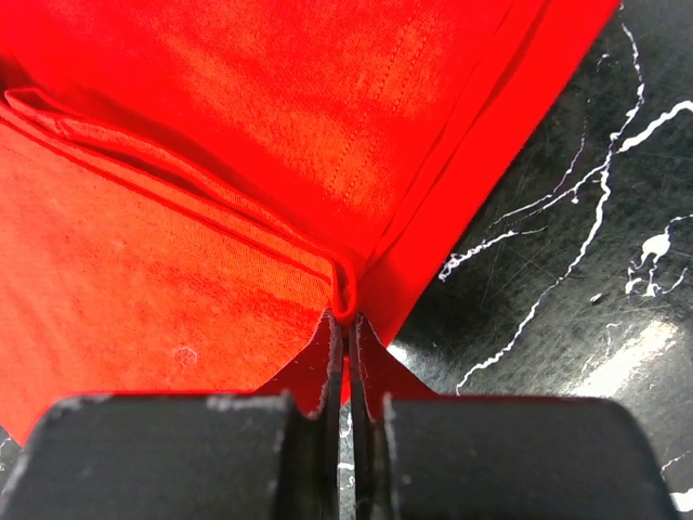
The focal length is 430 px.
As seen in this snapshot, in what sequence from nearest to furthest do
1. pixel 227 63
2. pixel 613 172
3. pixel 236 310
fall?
pixel 613 172, pixel 227 63, pixel 236 310

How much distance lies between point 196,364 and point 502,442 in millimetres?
170

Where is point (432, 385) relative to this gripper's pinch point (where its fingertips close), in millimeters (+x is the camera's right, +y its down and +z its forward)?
(31, 23, 1)

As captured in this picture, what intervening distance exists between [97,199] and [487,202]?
15.3 centimetres

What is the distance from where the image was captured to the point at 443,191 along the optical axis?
0.420ft

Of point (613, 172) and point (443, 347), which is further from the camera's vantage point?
point (443, 347)

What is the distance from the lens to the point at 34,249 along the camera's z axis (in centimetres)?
19.5

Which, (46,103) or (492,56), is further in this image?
(46,103)

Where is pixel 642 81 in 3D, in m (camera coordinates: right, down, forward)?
(0.074, -0.047, 0.107)

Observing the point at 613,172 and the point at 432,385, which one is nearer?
the point at 613,172

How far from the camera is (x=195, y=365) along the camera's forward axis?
18.0 cm

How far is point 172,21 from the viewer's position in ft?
0.46

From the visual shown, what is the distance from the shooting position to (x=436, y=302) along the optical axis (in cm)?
14.2

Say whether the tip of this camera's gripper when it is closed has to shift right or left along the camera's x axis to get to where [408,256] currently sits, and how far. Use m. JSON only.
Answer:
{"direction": "right", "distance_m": 0.020}

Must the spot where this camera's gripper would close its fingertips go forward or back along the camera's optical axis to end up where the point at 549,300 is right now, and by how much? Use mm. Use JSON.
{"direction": "back", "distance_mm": 20}

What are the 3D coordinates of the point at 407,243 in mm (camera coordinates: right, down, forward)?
(18, -7, 135)

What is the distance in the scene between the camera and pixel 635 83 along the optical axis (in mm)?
107

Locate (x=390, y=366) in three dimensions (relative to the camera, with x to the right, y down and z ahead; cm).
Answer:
(0.9, 2.3, 9.4)

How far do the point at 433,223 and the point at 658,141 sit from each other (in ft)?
0.20

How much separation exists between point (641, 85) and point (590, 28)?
0.02 meters

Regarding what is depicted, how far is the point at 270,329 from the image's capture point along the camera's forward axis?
0.16m

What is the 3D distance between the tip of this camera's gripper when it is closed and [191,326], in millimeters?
69

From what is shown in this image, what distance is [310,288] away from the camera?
15.0cm

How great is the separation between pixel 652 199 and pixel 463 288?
0.06 m

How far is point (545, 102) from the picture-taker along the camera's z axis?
0.11m

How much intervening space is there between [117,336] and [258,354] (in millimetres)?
74

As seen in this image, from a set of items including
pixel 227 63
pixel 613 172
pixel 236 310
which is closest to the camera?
pixel 613 172
